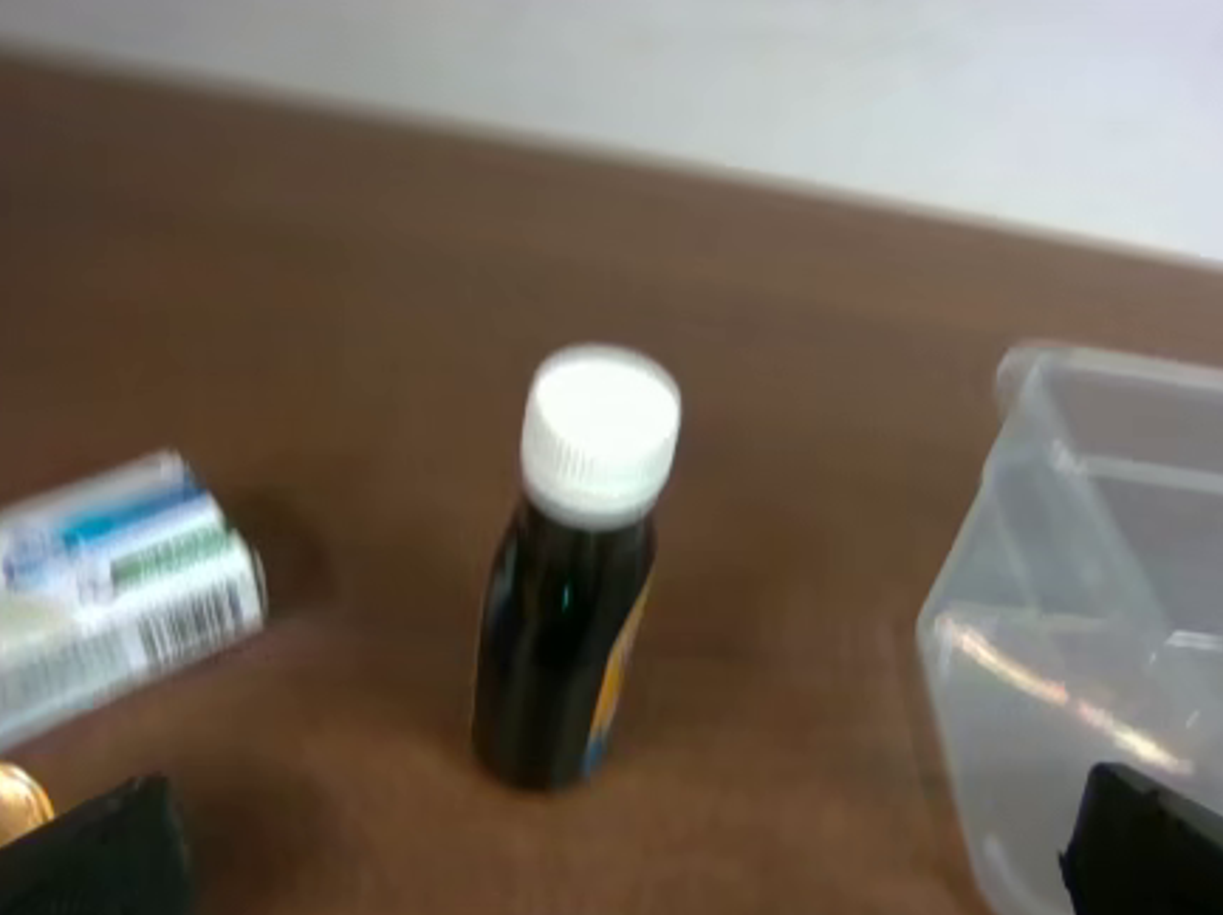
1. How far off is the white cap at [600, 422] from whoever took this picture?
175 millimeters.
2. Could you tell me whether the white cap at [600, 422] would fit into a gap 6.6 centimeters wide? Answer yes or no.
Yes.
